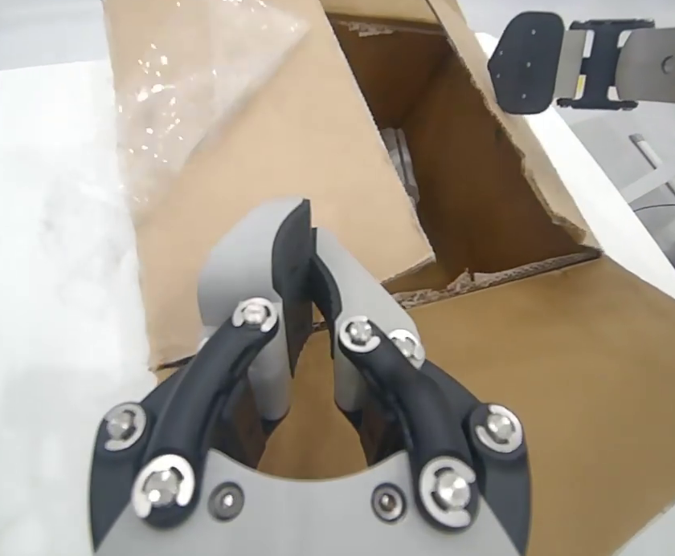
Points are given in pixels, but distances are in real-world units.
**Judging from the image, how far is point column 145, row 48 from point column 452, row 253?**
They're about 12.8 inches apart.

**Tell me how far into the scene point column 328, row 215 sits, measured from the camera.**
Maybe 7.4 inches.

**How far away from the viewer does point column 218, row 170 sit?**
The depth is 7.3 inches.

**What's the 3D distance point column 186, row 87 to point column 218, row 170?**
About 2.2 inches.

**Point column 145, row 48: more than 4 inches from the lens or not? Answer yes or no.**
Yes

